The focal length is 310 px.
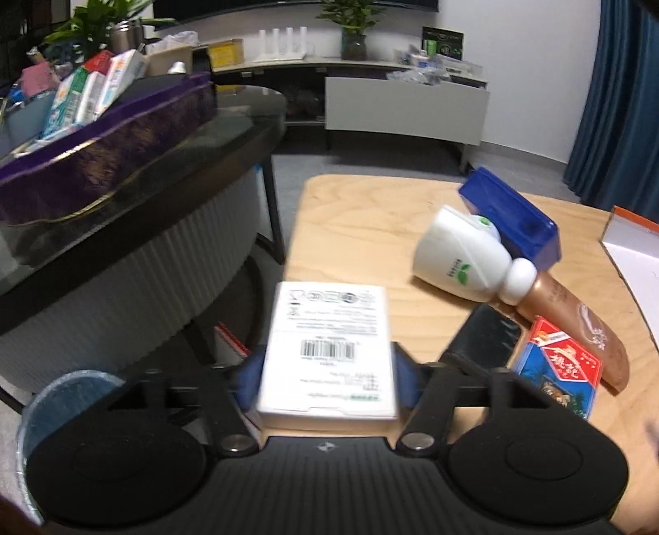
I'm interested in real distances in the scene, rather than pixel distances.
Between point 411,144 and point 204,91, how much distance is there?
1.386 meters

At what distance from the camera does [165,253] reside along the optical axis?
28.8cm

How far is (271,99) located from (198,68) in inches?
7.72

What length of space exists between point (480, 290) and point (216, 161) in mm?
224

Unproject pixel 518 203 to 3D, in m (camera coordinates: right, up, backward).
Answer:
(0.137, 0.056, -0.187)

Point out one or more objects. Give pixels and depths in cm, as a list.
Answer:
- wooden table [363, 231]: 25.3 cm
- black case [486, 338]: 14.9 cm
- blue box [511, 214]: 19.1 cm
- barcode-labelled white box [328, 350]: 14.0 cm

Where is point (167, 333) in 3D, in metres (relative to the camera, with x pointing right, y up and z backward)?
(-0.199, -0.064, -0.339)

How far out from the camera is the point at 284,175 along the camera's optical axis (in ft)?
3.808

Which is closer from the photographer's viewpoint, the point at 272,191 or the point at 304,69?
the point at 272,191

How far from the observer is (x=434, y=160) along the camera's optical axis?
1.314 metres

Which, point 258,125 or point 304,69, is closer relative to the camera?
point 258,125

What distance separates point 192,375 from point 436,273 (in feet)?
0.500

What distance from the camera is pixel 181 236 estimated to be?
11.88 inches

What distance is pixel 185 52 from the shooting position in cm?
32.4

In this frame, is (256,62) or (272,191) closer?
(272,191)

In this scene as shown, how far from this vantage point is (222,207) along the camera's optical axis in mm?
358

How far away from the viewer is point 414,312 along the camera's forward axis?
7.54 inches

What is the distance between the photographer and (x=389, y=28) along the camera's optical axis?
3.537 ft
